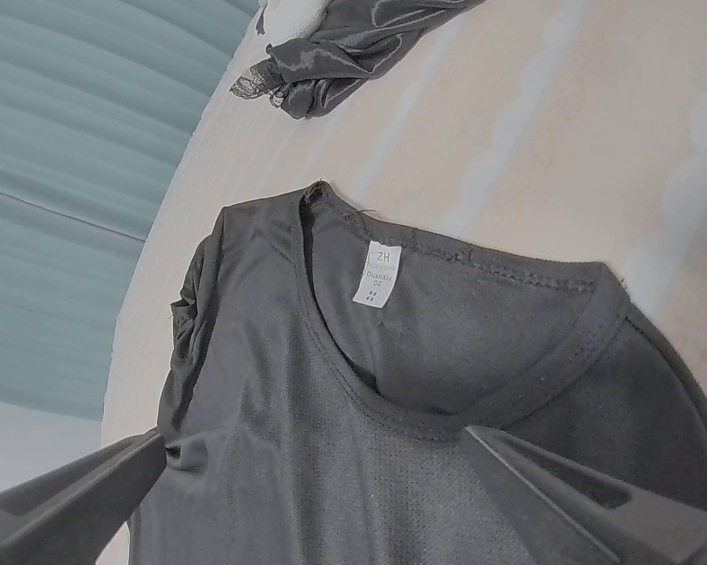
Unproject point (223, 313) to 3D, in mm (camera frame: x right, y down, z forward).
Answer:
(-116, 28, 279)

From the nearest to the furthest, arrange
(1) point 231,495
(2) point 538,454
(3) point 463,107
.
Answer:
(2) point 538,454
(3) point 463,107
(1) point 231,495

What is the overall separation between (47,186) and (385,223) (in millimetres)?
1736

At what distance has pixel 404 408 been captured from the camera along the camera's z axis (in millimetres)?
130

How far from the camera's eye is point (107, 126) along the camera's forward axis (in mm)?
1087

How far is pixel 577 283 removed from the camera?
0.10 metres

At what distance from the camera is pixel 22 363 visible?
1.42 metres

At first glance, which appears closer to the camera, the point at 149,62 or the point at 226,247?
the point at 226,247

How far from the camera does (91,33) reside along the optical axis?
0.85m

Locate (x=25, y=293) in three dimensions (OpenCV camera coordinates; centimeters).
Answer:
(-180.0, 7.1, 125.5)

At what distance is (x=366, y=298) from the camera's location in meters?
0.16

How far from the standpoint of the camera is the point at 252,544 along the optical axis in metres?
0.17

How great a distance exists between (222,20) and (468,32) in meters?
1.49

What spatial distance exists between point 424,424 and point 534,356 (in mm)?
49

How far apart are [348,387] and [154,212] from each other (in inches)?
63.69

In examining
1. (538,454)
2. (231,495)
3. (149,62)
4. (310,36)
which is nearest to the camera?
(538,454)

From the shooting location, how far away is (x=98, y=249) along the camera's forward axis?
1.34 metres

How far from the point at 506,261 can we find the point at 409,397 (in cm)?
6.5

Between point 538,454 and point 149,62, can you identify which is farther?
point 149,62

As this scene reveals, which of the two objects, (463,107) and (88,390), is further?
(88,390)

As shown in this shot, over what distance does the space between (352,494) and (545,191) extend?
0.490 feet

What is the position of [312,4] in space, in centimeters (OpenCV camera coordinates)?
(-2.7, -24.0, 22.5)

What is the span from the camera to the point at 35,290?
1278mm
